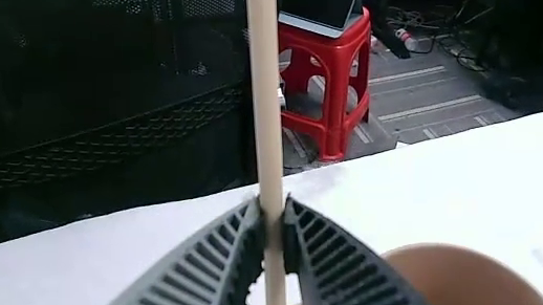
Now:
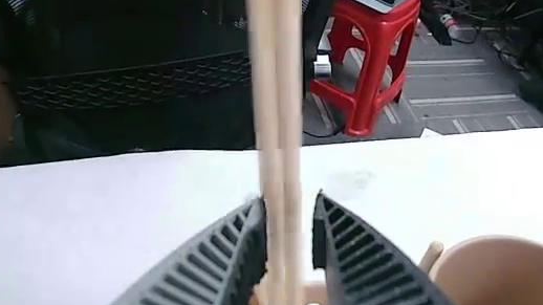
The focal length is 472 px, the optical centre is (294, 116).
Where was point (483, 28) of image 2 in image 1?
[438, 37]
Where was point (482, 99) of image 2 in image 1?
[448, 104]
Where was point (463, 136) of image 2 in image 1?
[416, 146]
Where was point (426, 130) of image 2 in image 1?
[398, 144]
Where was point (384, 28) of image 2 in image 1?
[339, 52]
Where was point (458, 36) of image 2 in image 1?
[415, 47]
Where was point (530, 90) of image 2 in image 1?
[493, 88]
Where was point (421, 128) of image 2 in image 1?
[394, 143]
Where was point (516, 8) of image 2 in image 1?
[465, 13]
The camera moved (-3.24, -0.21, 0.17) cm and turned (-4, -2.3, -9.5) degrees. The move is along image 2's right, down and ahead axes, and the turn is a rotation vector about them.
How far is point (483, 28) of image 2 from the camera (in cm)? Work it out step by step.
Same point in image 1: (438, 37)
Lens distortion: small
With the camera's turn undone = (438, 37) rotated by (4, 2.3, 9.5) degrees = (475, 29)
Parallax in x = 475 − 483 = -8 px, too small to triangulate
Estimated depth ≈ 202.8 cm
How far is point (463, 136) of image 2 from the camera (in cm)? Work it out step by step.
Same point in image 1: (416, 146)
Lens distortion: small
With the camera's turn undone = (416, 146) rotated by (4, 2.3, 9.5) degrees = (432, 135)
Parallax in x = 432 − 463 = -31 px
Pixels from centre = 432 − 294 = 138 px
Depth = (focal length × move right − pixels from centre × move ahead) / parallax = (472 × (-3.24) − 138 × 0.17) / (-31) = (-1529.28 − 23.46) / (-31) = -1552.74 / (-31) = 50.1 cm
